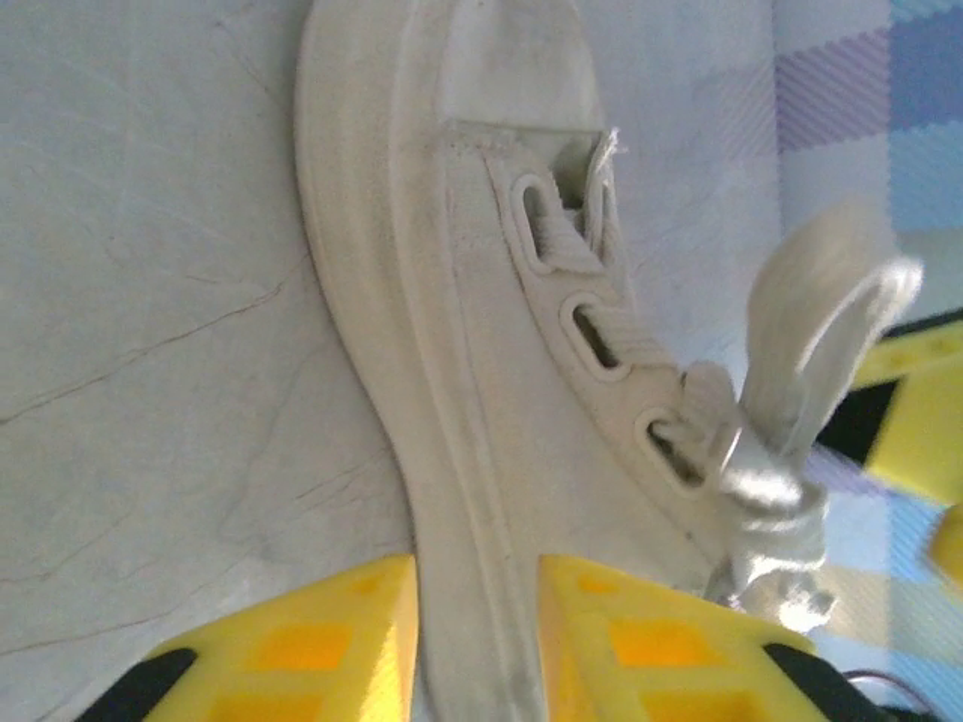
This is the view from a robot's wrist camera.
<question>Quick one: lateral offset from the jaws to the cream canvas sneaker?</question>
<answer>0.017 m right</answer>
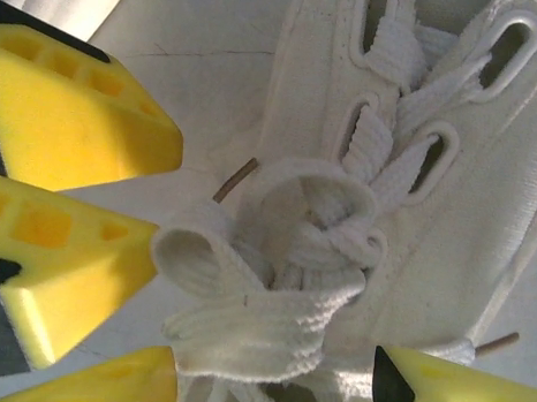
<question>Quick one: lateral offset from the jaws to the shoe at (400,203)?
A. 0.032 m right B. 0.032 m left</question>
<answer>A</answer>
